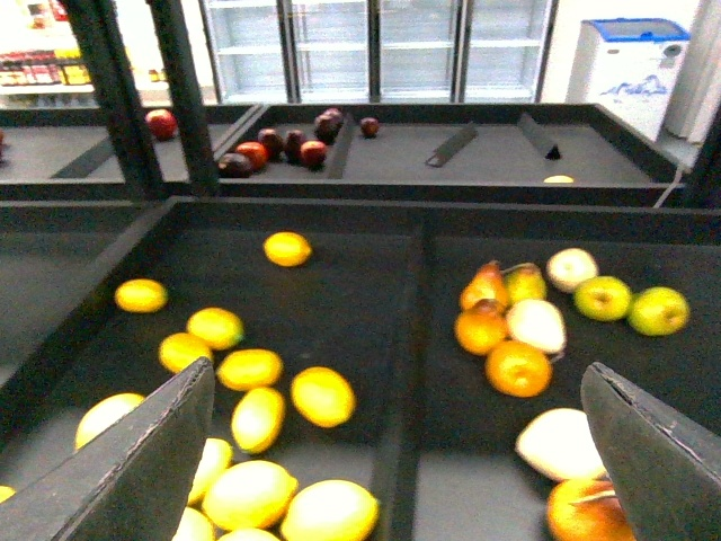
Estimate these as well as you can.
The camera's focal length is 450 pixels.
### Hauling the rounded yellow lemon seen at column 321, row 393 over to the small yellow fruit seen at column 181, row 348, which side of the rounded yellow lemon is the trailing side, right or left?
right

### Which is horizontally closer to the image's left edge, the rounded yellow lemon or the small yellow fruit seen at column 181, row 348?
the small yellow fruit

